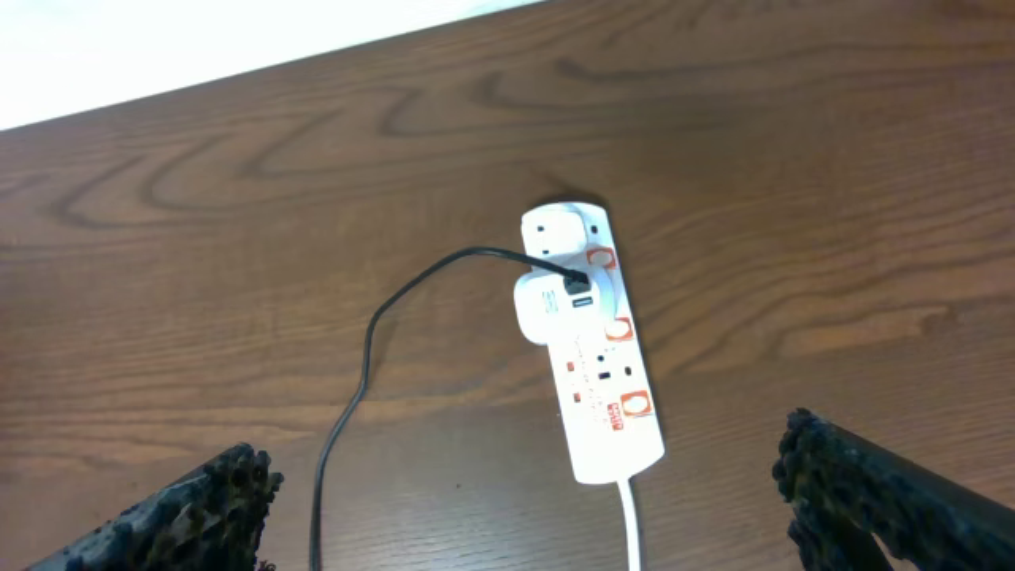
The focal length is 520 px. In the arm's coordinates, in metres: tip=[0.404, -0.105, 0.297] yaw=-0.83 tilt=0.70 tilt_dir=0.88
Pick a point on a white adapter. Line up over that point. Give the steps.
White adapter: at (576, 319)
Where the gripper would land: (552, 436)
Offset right in the image ≈ 0.019 m
Offset up in the image ≈ 0.077 m
Image right, in the arm's axes = (cos(yaw), sin(yaw)) = (cos(-0.83), sin(-0.83)) = (0.675, -0.738)
Image up, in the arm's axes = (-sin(yaw), cos(yaw)) = (0.738, 0.675)
Move = offset right · image right + offset up · image up = 0.019 · (0.675, -0.738) + 0.077 · (0.738, 0.675) = (0.070, 0.038) m
Target = tip + move = (0.404, -0.105) + (0.070, 0.038) = (0.474, -0.067) m
Distance to move = √(0.070² + 0.038²) = 0.080 m
Lined up to begin with (within 0.02 m)? 0.080 ≥ 0.02, so no
